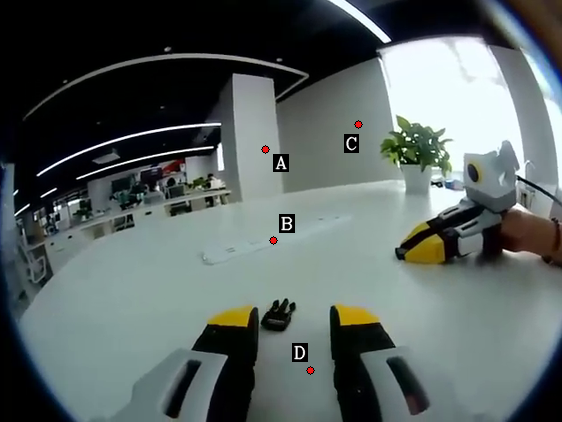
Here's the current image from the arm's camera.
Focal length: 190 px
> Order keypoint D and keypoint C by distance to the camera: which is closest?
keypoint D
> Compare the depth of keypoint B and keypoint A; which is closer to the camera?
keypoint B
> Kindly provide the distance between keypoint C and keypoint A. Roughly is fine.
1.3 meters
